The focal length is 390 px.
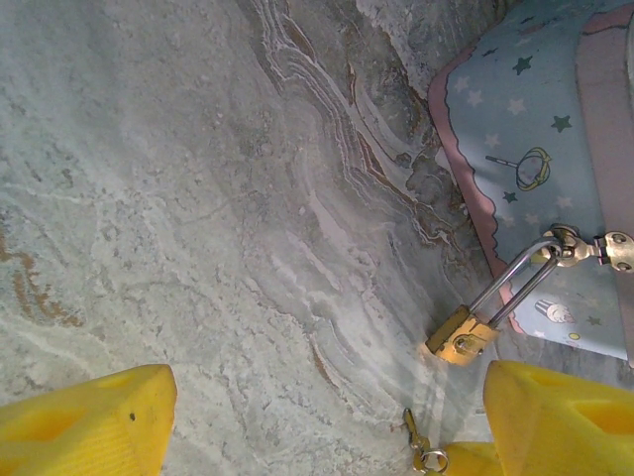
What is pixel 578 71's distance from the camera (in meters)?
0.12

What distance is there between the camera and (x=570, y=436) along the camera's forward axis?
0.201 feet

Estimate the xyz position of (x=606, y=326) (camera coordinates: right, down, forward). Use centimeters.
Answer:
(13.9, 4.3, 18.8)

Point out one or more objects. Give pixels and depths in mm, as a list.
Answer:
- pale blue tin (525, 128): 148 mm
- padlock (461, 337): 173 mm

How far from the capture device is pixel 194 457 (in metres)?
0.12

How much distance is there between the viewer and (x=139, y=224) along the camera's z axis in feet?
0.34

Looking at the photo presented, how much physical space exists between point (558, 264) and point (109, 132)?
0.18 m

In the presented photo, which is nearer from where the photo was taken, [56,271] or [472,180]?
[56,271]

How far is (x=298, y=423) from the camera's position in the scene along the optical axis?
0.14 metres

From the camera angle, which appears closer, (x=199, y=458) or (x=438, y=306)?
(x=199, y=458)

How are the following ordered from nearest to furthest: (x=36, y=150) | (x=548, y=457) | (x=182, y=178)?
1. (x=548, y=457)
2. (x=36, y=150)
3. (x=182, y=178)

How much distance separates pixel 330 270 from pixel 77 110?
92 mm

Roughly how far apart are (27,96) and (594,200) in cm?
18.3

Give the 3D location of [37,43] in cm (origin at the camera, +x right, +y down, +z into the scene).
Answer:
(-6.4, -4.4, 8.7)

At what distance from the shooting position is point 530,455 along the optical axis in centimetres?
7.3

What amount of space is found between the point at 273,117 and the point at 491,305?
16.6 cm

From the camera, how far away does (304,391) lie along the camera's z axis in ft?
0.47

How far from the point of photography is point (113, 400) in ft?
0.23
